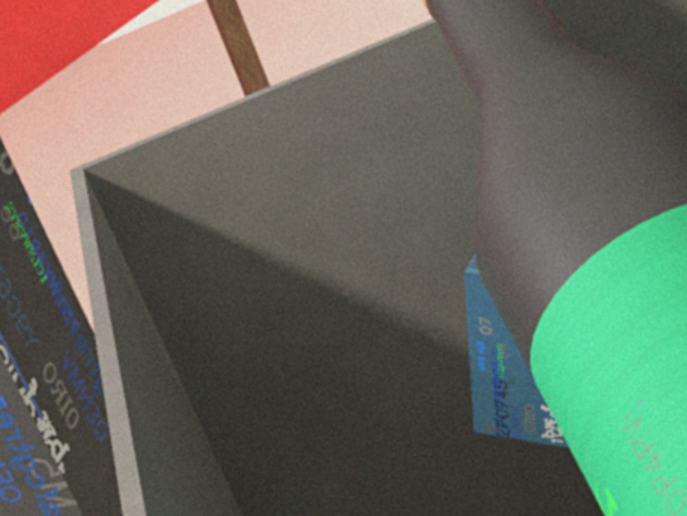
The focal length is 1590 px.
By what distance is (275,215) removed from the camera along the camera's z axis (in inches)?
22.08

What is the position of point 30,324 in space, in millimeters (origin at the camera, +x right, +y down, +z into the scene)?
(-132, 28, 672)

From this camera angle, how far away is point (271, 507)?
0.602 metres

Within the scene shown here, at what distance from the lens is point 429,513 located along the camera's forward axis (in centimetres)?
61.8

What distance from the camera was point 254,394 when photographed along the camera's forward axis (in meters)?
0.584

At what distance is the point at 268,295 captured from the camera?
571 mm

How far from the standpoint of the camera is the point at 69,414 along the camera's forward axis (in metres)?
0.686

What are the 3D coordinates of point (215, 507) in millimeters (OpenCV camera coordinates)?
(-40, 78, 500)

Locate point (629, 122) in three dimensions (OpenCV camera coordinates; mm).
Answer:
(67, -32, 376)

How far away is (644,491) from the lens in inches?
13.17

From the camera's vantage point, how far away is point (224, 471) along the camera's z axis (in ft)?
1.945

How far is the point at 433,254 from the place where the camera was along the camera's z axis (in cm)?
57.9
